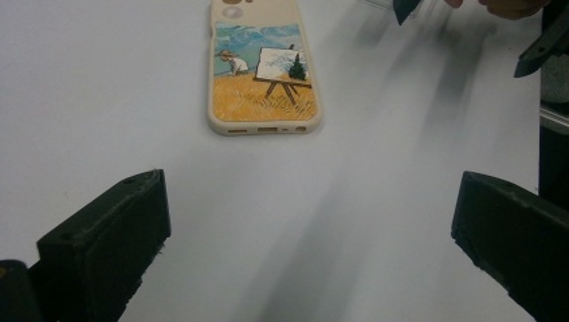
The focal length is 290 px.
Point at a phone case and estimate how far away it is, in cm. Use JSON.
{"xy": [263, 101], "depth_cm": 20.6}
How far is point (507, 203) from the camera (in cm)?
6.6
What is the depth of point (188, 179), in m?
0.18
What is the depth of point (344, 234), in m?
0.17
